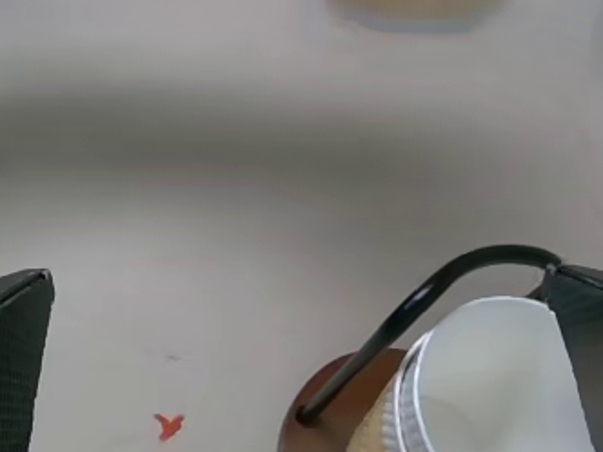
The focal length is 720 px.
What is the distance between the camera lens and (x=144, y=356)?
0.32 meters

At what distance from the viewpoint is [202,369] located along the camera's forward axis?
1.053ft

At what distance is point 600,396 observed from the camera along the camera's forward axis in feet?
0.31

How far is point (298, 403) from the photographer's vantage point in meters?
0.32

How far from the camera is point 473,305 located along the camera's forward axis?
216 millimetres

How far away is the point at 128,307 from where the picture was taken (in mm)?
325

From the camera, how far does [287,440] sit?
30.9 cm

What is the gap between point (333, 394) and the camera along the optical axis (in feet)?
0.89
